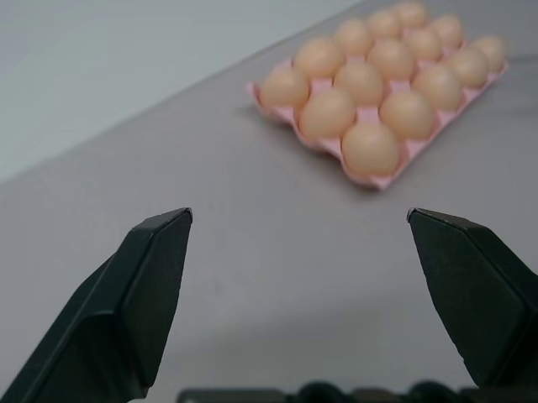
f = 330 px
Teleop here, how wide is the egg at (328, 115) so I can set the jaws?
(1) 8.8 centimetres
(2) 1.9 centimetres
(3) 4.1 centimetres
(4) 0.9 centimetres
3
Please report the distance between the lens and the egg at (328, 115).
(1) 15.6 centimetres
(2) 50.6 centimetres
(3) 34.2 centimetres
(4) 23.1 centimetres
4
